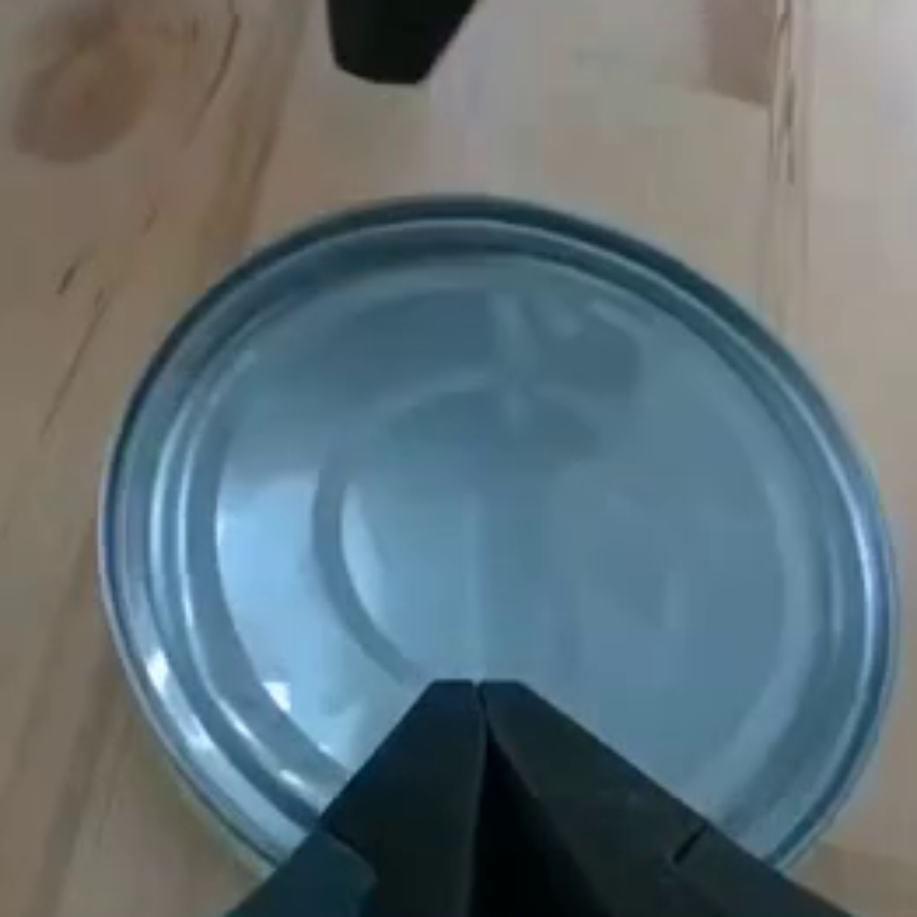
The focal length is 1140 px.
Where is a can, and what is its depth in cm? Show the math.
Position in the image: (488, 467)
Edge pixels: (99, 526), (883, 531)
Apparent size = √((883 - 99)² + (531 - 526)²) = 784 px
Real size ≈ 8.7 cm
Depth = focal length × real size / apparent size = 1140 × 8.7 / 784 = 12.7 cm
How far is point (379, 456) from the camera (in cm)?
12.9
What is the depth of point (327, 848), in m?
0.070
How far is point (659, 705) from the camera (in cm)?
12.3
